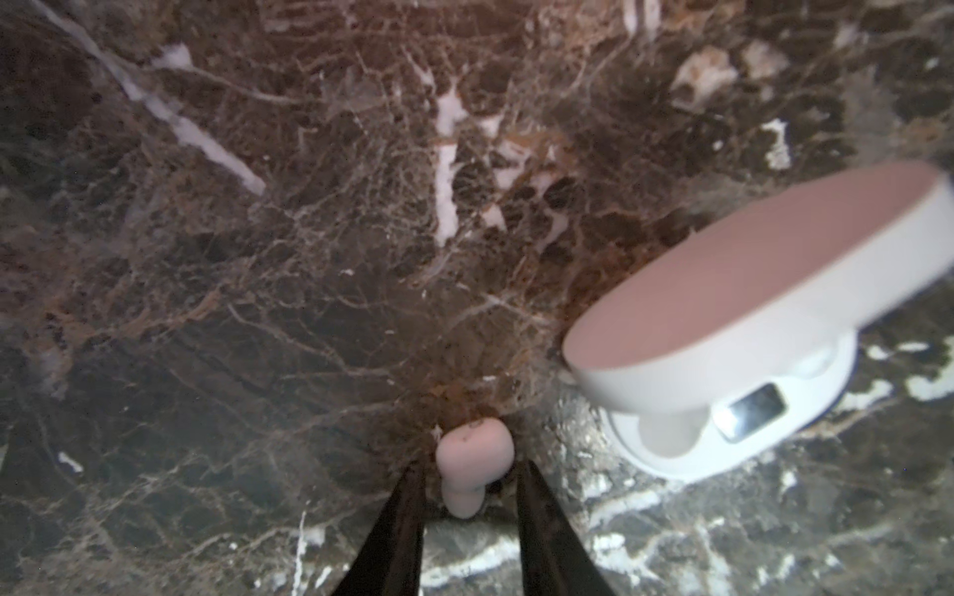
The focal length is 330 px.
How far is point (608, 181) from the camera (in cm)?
9.1
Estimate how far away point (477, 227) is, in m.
0.095
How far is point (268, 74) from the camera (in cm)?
9.4
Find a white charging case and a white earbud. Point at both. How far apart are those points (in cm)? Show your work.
White charging case: pixel (723, 412), depth ≈ 7.7 cm
White earbud: pixel (473, 457), depth ≈ 9.4 cm
Difference across the image ≈ 6.0 cm
Depth difference = 9.4 - 7.7 = 1.7 cm
Straight-line distance = √(difference across the image² + depth difference²) = √(6.0² + 1.7²) = 6.2 cm
